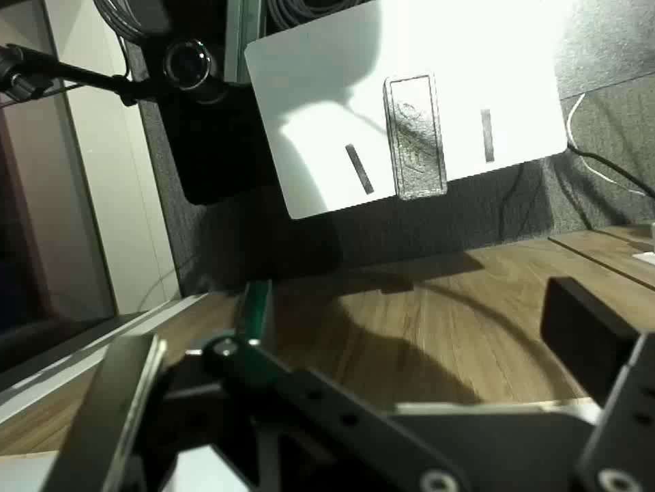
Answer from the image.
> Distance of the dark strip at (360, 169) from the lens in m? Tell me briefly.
In camera coordinates, the dark strip at (360, 169) has a depth of 0.55 m.
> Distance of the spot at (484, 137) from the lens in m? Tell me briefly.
In camera coordinates, the spot at (484, 137) has a depth of 0.51 m.
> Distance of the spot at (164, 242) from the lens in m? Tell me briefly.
In camera coordinates, the spot at (164, 242) has a depth of 1.52 m.
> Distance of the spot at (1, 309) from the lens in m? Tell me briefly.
In camera coordinates, the spot at (1, 309) has a depth of 1.58 m.
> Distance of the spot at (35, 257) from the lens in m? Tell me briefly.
In camera coordinates, the spot at (35, 257) has a depth of 1.58 m.
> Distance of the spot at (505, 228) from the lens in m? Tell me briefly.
In camera coordinates, the spot at (505, 228) has a depth of 1.28 m.
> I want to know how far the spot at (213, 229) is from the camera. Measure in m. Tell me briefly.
In this image, the depth of the spot at (213, 229) is roughly 1.46 m.
